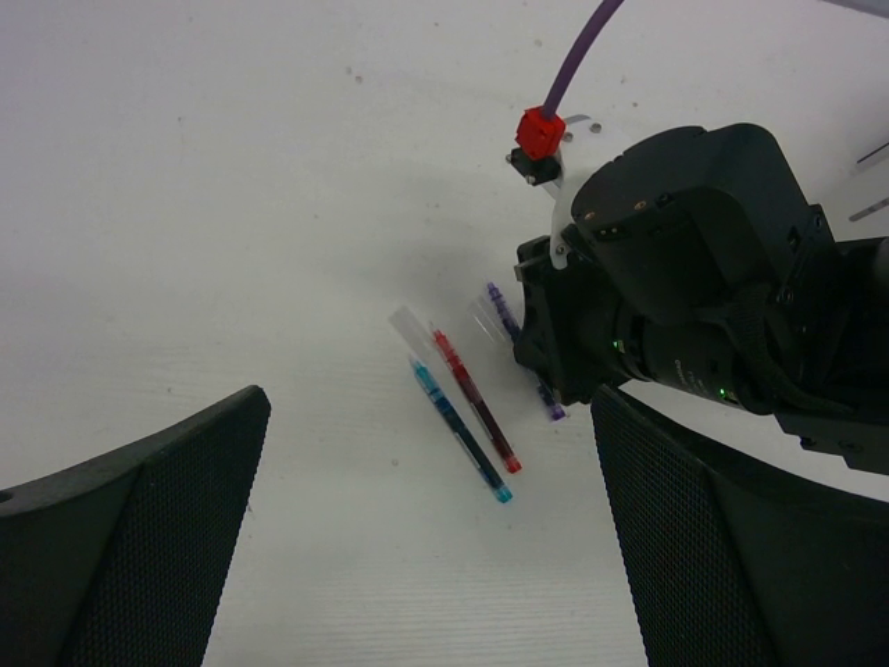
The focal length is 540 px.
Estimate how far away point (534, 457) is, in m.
0.393
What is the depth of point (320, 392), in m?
0.369
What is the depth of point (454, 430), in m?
0.381
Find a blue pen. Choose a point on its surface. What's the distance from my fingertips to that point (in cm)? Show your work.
Where the fingertips would meet: pixel (423, 427), depth: about 14.8 cm
Blue pen: pixel (489, 473), depth: about 37.7 cm
Ahead = object depth - fingertip depth = 37.7 - 14.8 = 22.9 cm
Right of the fingertips: about 3.4 cm
Down from the fingertips: about 7.0 cm
Total distance = sqrt(ahead^2 + right^2 + down^2) = sqrt(22.9^2 + 3.4^2 + 7.0^2) = 24.2 cm
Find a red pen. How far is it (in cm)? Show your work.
Position in the image: (442, 343)
Edge pixels: (434, 328), (516, 471)
Size in the image = sqrt((516 - 434)^2 + (471 - 328)^2) = 165 px
True size: about 11.8 cm
Depth = focal length * true size / size in the image = 540 * 11.8 / 165 = 38.6 cm
